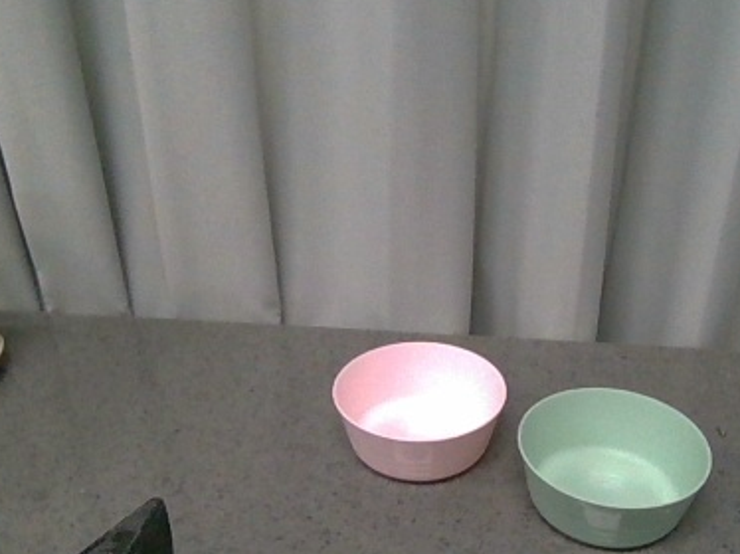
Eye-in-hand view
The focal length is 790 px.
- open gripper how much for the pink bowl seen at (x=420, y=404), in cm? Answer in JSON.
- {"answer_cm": 11.2}
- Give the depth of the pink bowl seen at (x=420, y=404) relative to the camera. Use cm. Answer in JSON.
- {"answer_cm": 59.6}
